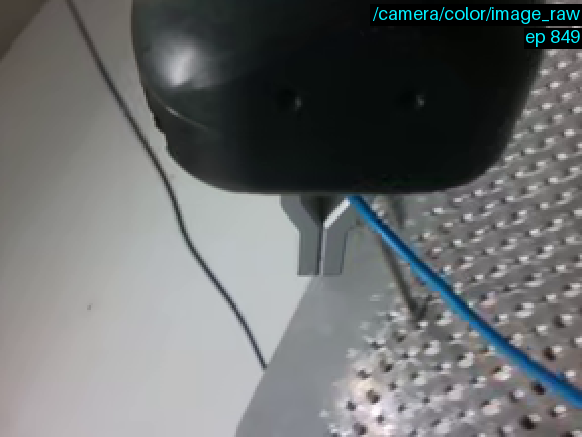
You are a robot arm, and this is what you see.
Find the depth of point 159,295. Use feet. 4.3
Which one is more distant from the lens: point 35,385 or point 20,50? point 20,50
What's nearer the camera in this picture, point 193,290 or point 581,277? point 581,277
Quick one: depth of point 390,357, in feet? 1.1
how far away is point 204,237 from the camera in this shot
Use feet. 4.4
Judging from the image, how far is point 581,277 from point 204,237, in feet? 3.6
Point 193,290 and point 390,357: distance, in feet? 3.2
